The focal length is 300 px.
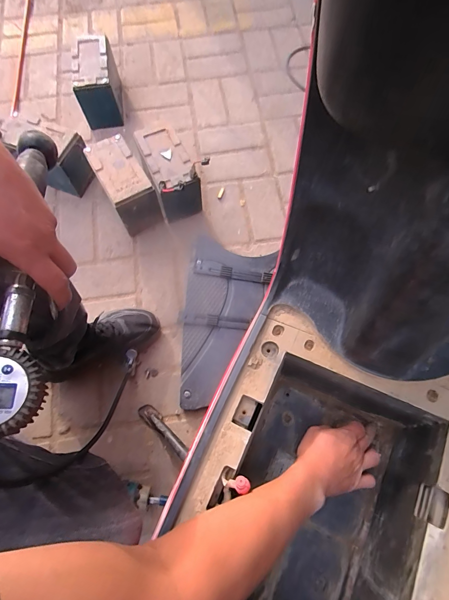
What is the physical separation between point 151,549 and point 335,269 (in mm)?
365

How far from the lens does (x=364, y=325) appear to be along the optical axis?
0.347 metres

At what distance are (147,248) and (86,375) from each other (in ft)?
1.132

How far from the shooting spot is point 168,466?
59.6cm

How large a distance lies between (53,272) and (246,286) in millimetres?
495

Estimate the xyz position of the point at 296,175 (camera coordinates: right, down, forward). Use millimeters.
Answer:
(77, -133, 337)

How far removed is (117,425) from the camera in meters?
0.634

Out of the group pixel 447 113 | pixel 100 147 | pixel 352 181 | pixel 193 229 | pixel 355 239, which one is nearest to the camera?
pixel 447 113

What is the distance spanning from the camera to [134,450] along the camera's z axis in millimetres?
616

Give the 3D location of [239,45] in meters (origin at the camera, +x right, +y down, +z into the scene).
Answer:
(0.044, -0.806, 1.015)

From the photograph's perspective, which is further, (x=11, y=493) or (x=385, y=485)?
(x=385, y=485)

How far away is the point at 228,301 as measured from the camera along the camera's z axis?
712mm

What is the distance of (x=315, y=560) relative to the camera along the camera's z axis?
424 millimetres

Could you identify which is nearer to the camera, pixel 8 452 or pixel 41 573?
pixel 41 573

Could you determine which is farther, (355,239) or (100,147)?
(100,147)

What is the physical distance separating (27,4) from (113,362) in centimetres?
134.1

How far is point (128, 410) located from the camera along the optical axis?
2.102 feet

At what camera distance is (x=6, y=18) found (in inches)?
43.01

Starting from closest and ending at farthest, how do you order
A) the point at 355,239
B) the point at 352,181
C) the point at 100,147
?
the point at 352,181 < the point at 355,239 < the point at 100,147

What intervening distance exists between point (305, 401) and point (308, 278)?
220 mm

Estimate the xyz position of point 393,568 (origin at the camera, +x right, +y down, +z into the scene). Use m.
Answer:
(0.199, 0.318, 0.347)

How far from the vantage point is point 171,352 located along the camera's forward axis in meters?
0.681

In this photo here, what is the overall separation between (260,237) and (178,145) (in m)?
0.289
